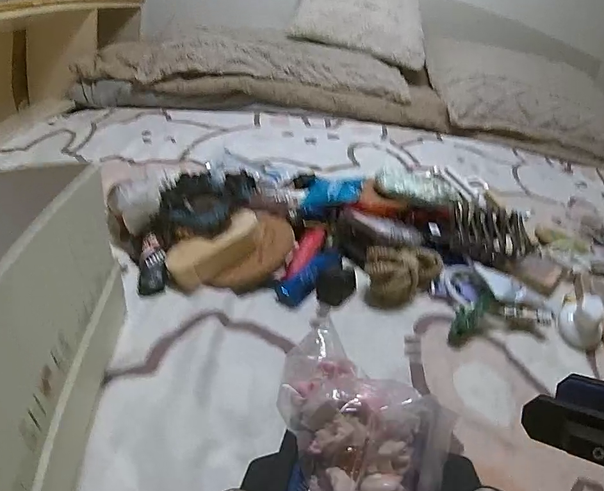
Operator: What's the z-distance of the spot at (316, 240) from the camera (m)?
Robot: 0.392 m
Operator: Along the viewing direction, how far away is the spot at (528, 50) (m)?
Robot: 1.178 m
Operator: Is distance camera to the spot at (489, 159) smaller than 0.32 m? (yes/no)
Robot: no
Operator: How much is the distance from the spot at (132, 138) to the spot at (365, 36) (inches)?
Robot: 26.3 in
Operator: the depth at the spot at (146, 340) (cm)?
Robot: 26.7 cm
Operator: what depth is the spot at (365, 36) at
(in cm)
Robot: 96.7 cm
